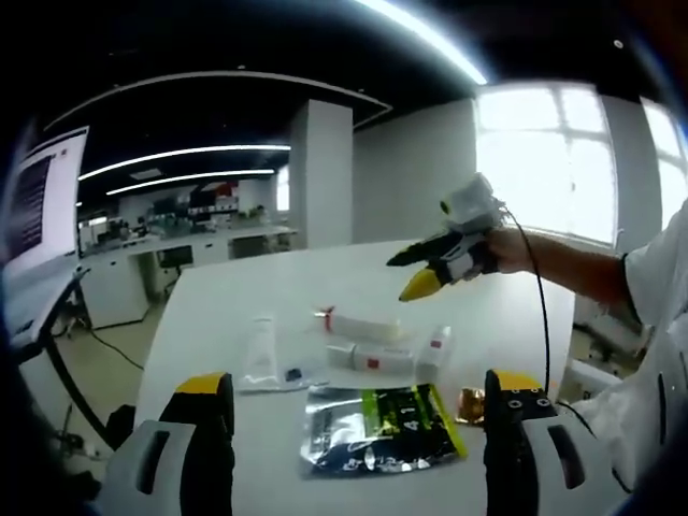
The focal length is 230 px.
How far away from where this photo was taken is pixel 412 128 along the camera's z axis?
2.72 meters

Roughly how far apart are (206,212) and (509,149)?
545.5 centimetres

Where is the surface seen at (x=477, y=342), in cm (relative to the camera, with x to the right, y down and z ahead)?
(20.9, 12.0, 33.2)

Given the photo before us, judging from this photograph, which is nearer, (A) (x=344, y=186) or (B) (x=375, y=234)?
(A) (x=344, y=186)

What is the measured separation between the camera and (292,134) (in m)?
2.85

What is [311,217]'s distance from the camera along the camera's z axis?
112.82 inches

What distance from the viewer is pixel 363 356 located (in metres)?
0.29

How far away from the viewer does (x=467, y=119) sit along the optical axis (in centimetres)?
207.5

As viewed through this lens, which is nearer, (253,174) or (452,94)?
(452,94)

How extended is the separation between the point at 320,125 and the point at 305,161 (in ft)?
1.88

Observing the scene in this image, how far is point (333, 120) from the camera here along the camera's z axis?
263.3cm

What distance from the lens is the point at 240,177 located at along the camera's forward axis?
4564 mm

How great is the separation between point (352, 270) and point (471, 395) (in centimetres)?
59.0

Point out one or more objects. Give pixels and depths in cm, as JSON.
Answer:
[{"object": "foil pouch", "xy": [378, 428], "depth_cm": 18.9}]

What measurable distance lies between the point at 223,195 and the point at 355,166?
9.679ft

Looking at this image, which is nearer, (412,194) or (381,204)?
(412,194)

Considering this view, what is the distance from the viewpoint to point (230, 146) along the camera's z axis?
3.61 metres

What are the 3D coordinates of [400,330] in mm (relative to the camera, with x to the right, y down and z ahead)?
(81, 104, 385)
